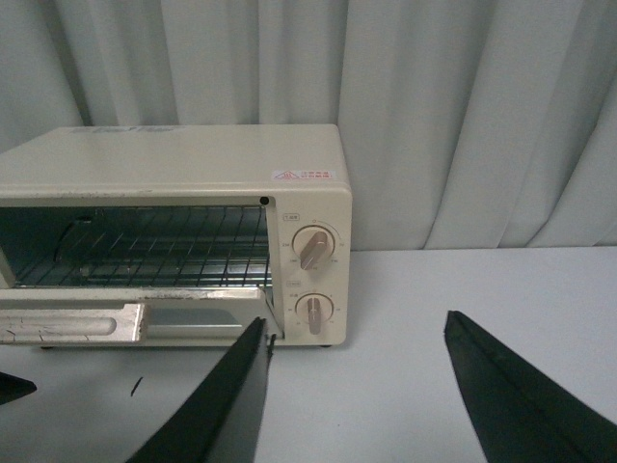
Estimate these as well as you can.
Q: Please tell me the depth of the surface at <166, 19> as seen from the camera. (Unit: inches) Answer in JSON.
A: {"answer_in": 16.2}
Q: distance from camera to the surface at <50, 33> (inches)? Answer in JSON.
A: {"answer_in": 17.4}
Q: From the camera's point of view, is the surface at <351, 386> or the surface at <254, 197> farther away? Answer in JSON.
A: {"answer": "surface at <351, 386>"}
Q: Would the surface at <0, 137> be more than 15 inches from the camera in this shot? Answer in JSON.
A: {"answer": true}
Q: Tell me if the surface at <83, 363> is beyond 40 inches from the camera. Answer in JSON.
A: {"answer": false}
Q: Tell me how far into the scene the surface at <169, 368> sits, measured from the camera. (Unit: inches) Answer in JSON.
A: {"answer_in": 16.1}
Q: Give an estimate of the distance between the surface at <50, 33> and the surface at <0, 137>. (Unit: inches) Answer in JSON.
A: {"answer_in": 6.0}
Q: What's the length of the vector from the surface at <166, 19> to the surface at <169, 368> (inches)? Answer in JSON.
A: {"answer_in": 14.8}
